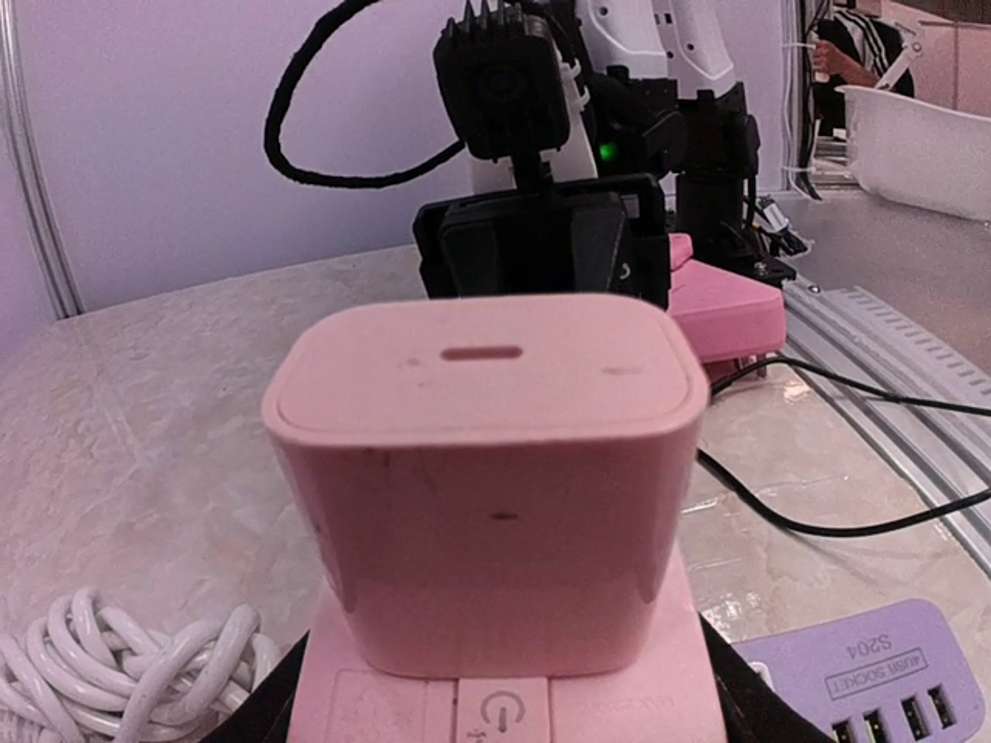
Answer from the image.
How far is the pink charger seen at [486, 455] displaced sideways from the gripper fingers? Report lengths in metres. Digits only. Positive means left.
+0.002
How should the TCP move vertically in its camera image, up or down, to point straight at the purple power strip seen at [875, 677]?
down
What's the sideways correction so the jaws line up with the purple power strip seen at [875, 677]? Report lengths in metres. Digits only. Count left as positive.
-0.097
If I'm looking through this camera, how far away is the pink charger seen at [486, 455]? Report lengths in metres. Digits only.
0.045
